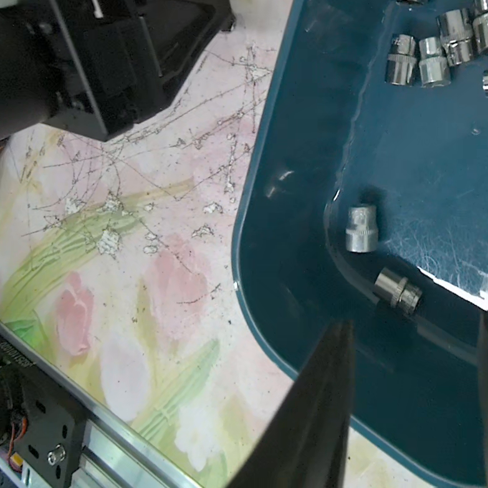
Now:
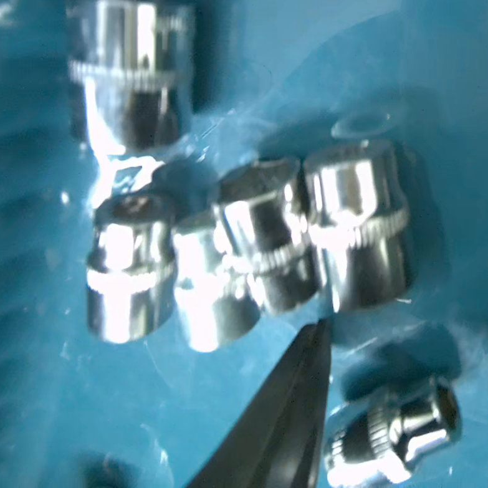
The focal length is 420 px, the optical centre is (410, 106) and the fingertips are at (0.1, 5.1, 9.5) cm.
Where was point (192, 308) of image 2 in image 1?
[431, 62]
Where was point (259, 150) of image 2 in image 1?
[454, 5]
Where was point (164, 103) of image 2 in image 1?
out of view
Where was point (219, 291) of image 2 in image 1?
[441, 54]
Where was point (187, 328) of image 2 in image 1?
[428, 73]
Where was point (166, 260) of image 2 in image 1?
[419, 50]
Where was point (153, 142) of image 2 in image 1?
[420, 1]
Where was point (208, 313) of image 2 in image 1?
[437, 63]
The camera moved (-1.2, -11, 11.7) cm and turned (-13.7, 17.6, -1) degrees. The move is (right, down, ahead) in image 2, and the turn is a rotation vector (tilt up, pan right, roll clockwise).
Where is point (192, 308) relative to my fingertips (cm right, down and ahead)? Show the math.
In image 1: (431, 62)
Lens distortion: small
Without the rotation = (431, 62) rotated by (13.7, -17.6, 1) degrees = (298, -49)
Disparity in y = -49 - 308 = -357 px
Pixels from centre = -49 - 106 = -155 px
Depth = (focal length · move down - pixels from centre · move ahead) / disparity = (420 · (-11) - (-155) · 11.7) / (-357) = (-4620 - (-1813.5)) / (-357) = -2806.5 / (-357) = 7.9 cm
Right of the camera ≈ -4.1 cm
Down from the camera ≈ 3.5 cm
Offset = (right, down, depth) - fingertips = (-4.1, 3.5, 7.9) - (0.1, 5.1, 9.5) = (-4.2, -1.6, -1.6) cm
Is that point where the fingertips would close? no
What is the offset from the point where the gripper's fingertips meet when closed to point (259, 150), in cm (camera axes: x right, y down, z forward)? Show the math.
In image 1: (454, 5)
Lens distortion: small, but non-square pixels can throw off triangulation
Estimated depth ≈ 9.1 cm
Right of the camera = (x - centre x) · depth / focal length = (259 - 410) · 9.1 / 420 = -3.3 cm
Down from the camera = (y - centre y) · depth / focal length = (150 - 106) · 9.1 / 420 = 1.0 cm
Offset = (right, down, depth) - fingertips = (-3.3, 1.0, 9.1) - (0.1, 5.1, 9.5) = (-3.4, -4.1, -0.4) cm
Is that point where the fingertips would close? no
